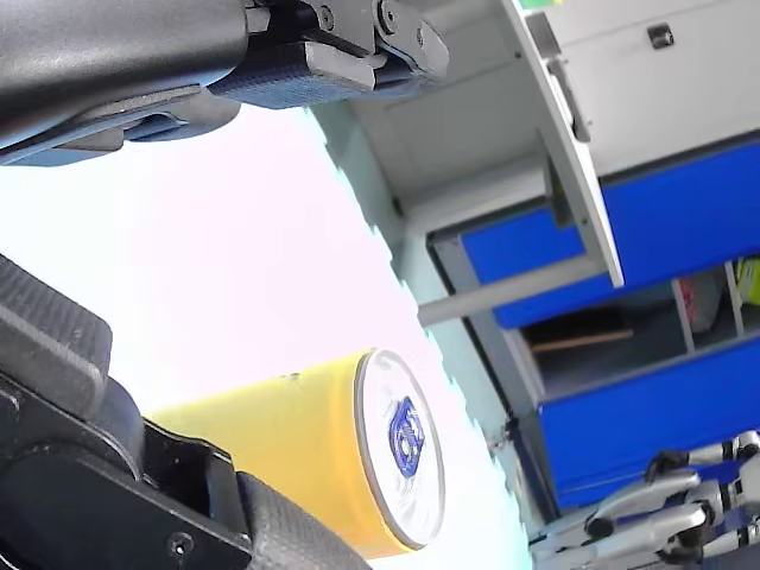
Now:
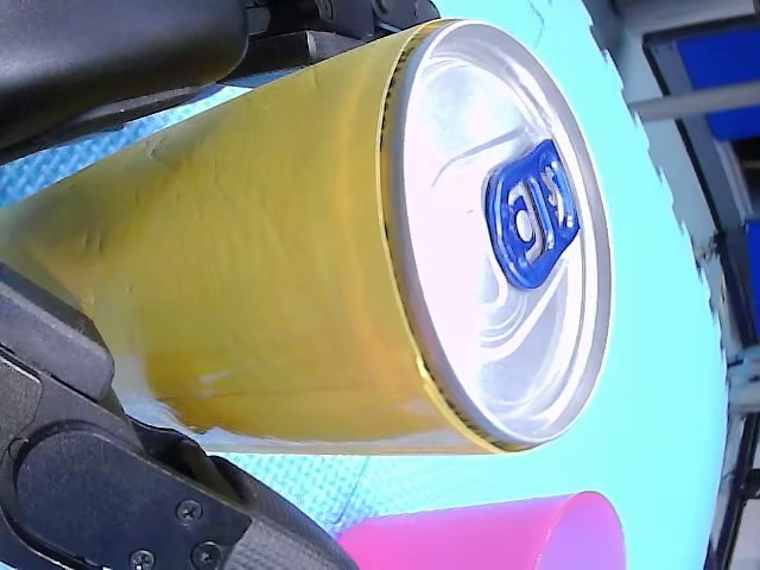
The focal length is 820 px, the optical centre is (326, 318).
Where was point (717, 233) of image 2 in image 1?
[509, 420]
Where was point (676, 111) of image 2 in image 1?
[463, 309]
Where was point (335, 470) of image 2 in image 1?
out of view
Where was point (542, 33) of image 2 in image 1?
[353, 275]
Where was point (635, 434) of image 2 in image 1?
out of view
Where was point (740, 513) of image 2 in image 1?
out of view
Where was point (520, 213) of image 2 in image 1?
[402, 441]
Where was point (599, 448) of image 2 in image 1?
out of view
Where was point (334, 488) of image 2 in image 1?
out of view
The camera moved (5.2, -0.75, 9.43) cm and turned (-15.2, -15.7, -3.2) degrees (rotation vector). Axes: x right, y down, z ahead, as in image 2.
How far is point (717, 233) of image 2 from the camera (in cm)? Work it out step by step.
Same point in image 1: (509, 420)
Lens distortion: too large to triangulate
Estimated depth ~ 253.8 cm
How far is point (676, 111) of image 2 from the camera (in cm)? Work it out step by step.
Same point in image 1: (463, 309)
Lens distortion: too large to triangulate
Estimated depth ~ 160.0 cm
